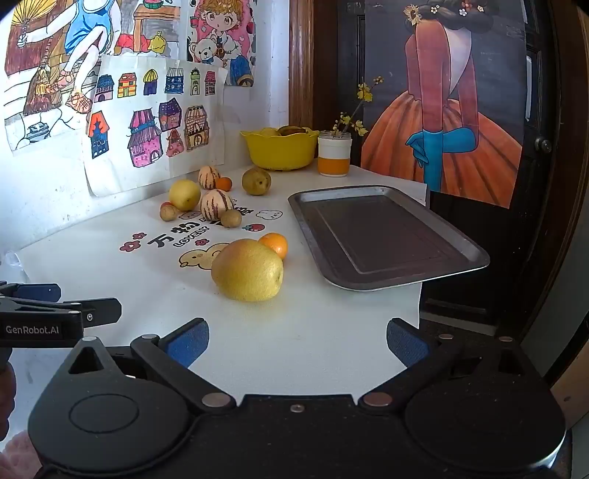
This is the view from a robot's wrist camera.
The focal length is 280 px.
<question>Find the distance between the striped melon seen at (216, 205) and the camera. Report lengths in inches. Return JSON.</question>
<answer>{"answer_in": 15.2}</answer>
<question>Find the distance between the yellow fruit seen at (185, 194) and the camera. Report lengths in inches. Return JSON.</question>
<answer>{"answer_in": 16.4}</answer>
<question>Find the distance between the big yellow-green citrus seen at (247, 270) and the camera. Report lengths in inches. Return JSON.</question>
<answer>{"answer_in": 8.5}</answer>
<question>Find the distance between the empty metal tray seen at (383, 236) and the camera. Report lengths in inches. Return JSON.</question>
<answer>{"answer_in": 13.9}</answer>
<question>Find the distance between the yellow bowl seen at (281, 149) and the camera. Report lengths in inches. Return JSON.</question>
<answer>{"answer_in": 24.4}</answer>
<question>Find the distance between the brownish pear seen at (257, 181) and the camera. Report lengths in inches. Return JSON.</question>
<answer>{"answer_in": 19.2}</answer>
